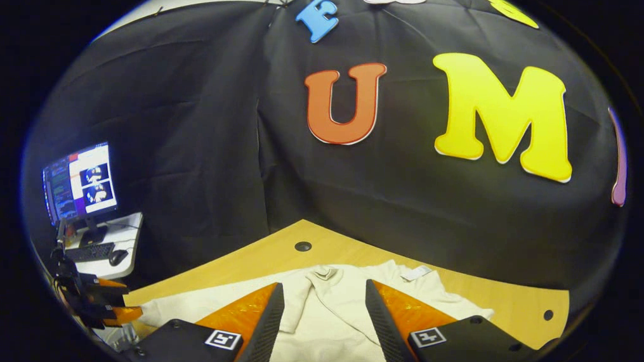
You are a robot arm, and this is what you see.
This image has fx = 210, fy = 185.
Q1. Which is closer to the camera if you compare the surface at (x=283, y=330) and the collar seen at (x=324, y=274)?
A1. The closer one is the surface at (x=283, y=330).

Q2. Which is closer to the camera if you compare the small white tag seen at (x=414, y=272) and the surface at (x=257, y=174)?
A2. The closer one is the small white tag seen at (x=414, y=272).

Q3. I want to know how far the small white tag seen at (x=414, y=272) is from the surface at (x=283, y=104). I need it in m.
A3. That's roughly 0.810 m.

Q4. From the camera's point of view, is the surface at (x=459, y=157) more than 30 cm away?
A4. yes

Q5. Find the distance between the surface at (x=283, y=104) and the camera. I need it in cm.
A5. 76.2 cm from the camera.

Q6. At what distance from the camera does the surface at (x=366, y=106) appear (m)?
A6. 0.534 m or so.

